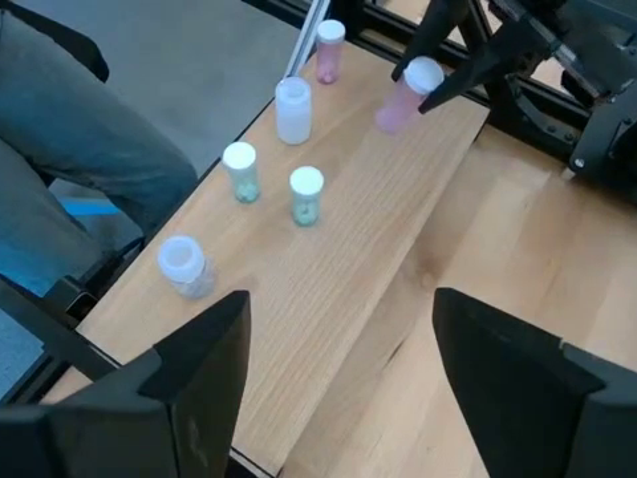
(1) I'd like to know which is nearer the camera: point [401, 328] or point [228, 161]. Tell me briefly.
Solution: Point [228, 161] is closer.
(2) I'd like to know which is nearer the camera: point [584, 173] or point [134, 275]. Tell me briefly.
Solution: Point [134, 275] is closer.
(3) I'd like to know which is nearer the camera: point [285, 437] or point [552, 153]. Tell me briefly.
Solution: Point [285, 437] is closer.
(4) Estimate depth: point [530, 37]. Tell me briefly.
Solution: That's 24.9 cm.
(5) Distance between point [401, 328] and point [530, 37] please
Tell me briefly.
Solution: It's about 25.5 cm.
